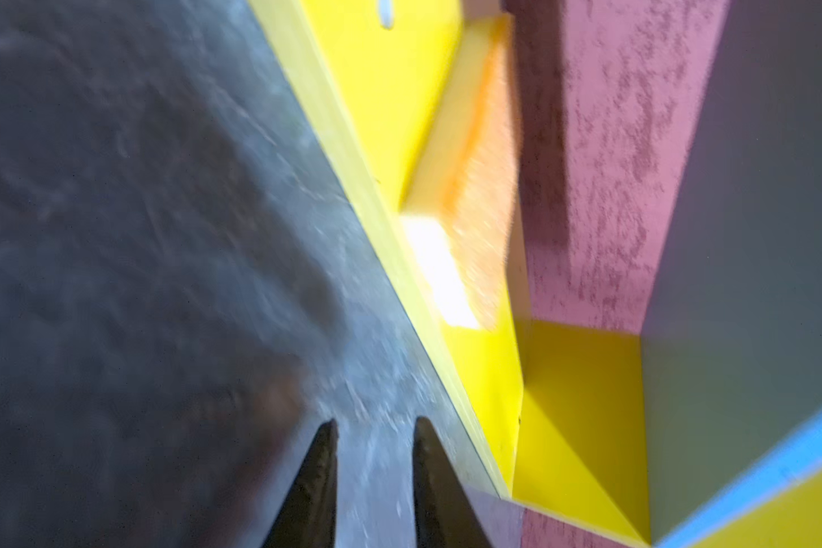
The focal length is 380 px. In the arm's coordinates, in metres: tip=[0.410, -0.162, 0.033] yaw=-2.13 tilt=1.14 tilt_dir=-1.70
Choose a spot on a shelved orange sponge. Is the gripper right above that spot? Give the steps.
Shelved orange sponge: pixel (478, 139)
Where the gripper would land: (303, 420)
Error right in the image ≈ 0.058 m
Error up in the image ≈ 0.074 m
Image right, in the arm's axes = (cos(yaw), sin(yaw)) = (cos(-2.13), sin(-2.13)) = (-0.531, -0.848)
Image up, in the arm's axes = (-sin(yaw), cos(yaw)) = (0.848, -0.531)
Move = error right * image right + error up * image up = 0.058 * (-0.531, -0.848) + 0.074 * (0.848, -0.531) = (0.032, -0.088) m
Goal = tip + move = (0.410, -0.162) + (0.032, -0.088) = (0.442, -0.250) m
Length of the move = sqrt(0.032^2 + (-0.088)^2) = 0.094 m
Lined up (within 0.02 m)? 0.094 >= 0.02, so no
